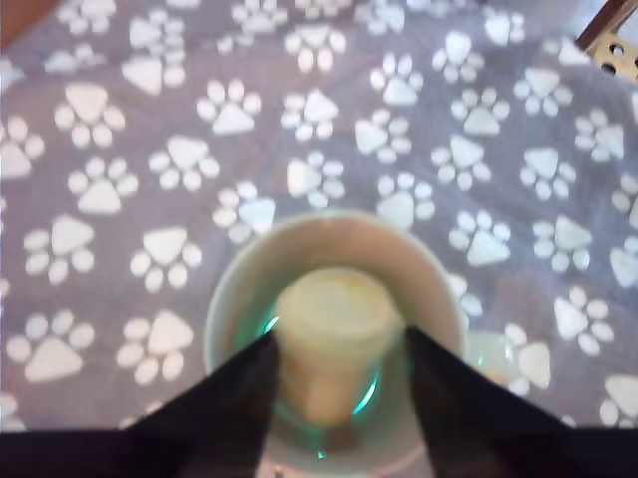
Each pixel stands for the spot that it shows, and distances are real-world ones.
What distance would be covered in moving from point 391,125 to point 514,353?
0.449ft

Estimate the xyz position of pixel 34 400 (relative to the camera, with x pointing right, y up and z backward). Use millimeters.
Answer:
(-121, -69, -195)

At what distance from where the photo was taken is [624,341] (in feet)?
0.744

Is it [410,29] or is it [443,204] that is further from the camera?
[410,29]

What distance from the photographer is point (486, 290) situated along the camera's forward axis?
23.0 centimetres

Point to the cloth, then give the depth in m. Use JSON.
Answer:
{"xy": [120, 149], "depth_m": 0.239}

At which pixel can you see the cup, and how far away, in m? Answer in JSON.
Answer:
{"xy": [234, 289], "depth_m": 0.144}

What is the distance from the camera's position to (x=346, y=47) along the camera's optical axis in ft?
0.887

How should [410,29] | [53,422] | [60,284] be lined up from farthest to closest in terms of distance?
[410,29], [60,284], [53,422]

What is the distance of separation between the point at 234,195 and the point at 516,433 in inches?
7.34

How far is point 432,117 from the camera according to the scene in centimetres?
26.3

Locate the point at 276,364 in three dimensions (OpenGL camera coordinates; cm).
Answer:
(-1.2, -3.6, -12.9)

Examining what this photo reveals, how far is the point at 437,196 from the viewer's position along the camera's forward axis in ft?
0.807

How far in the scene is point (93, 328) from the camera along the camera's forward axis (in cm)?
20.7

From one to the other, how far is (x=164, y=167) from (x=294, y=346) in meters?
0.152

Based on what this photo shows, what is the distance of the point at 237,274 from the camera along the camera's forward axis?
0.473ft

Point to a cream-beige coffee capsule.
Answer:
(337, 319)

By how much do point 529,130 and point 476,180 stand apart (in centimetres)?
4.9

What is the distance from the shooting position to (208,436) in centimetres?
8.2
